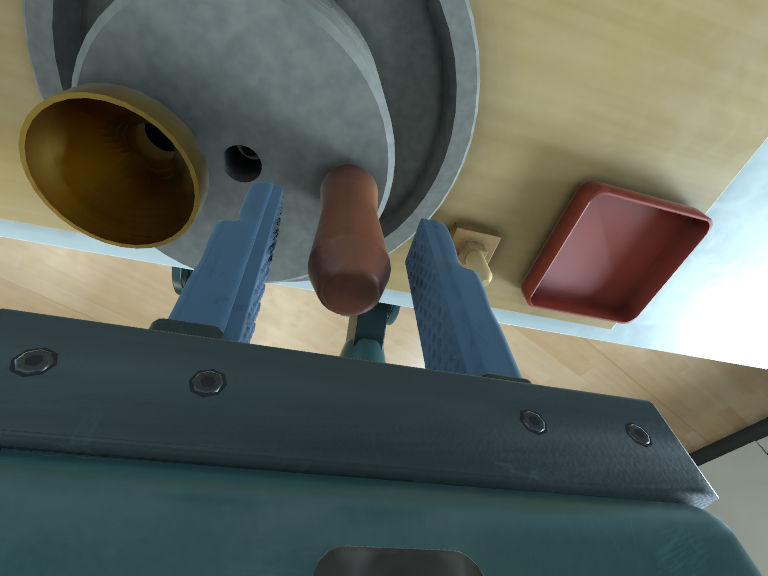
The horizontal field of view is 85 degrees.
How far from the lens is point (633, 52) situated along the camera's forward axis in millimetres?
261

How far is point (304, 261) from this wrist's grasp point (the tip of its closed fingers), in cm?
5.5

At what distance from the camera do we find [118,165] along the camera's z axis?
6.20 inches

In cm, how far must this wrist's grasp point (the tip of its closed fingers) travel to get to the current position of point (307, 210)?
3.9

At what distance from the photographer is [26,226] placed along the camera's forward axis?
316 mm

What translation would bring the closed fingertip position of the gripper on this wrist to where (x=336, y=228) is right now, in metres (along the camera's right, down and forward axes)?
(-0.002, 0.004, -0.024)

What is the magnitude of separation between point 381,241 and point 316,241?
0.066 feet

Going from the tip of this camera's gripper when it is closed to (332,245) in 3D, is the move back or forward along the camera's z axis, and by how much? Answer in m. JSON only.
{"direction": "back", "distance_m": 0.030}

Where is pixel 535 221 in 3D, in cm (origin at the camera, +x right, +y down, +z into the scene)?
(12.0, -5.3, 33.0)

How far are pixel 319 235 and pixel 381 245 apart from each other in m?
0.020

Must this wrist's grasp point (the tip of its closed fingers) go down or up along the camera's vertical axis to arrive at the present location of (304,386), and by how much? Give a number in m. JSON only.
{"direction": "down", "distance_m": 0.037}

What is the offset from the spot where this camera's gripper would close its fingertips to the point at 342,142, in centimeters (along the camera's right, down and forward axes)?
(-0.4, -3.5, 1.5)

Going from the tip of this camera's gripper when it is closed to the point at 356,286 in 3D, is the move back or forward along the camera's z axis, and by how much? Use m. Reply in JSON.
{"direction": "back", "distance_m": 0.032}

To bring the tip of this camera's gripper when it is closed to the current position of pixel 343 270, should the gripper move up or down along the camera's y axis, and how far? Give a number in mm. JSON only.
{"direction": "down", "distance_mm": 17}

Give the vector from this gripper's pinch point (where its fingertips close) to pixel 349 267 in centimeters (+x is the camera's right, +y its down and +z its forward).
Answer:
(0.3, 1.6, -3.5)

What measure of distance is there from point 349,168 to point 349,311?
2.66 inches

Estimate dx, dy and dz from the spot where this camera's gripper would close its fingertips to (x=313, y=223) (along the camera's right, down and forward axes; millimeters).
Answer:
(-19, -7, 36)

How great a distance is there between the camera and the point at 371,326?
0.709m

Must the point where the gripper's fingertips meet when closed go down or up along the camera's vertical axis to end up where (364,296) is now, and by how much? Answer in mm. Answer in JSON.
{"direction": "down", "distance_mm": 25}

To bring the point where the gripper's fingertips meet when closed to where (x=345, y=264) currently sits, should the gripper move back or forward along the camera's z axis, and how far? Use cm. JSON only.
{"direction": "back", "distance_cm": 3.5}
